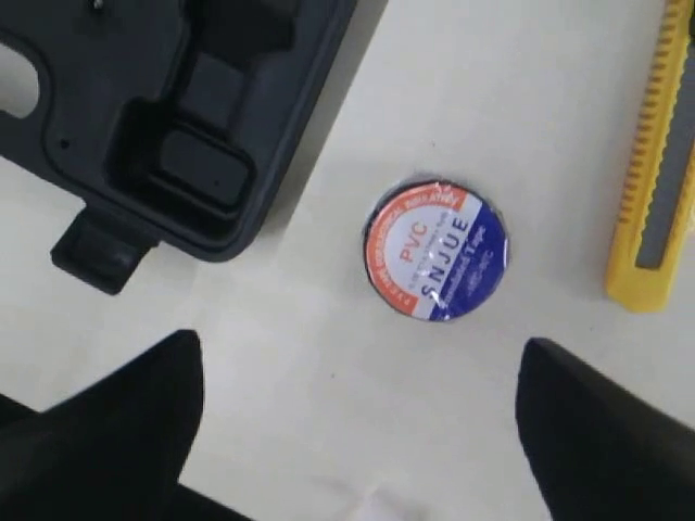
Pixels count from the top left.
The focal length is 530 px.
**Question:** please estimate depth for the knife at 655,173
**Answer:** 186 mm.

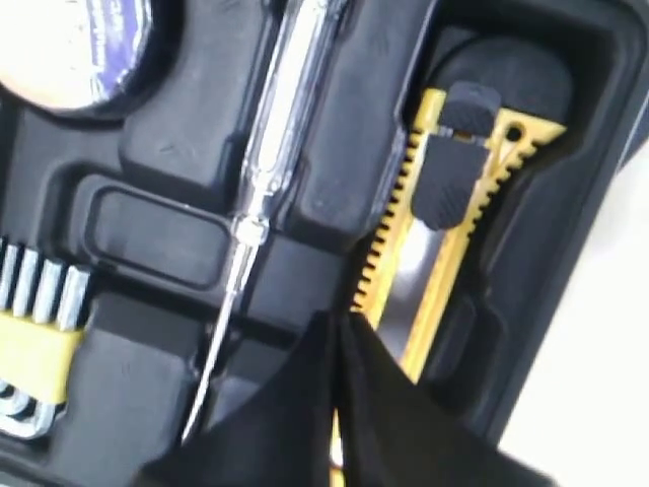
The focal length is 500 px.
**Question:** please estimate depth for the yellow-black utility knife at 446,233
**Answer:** 136 mm.

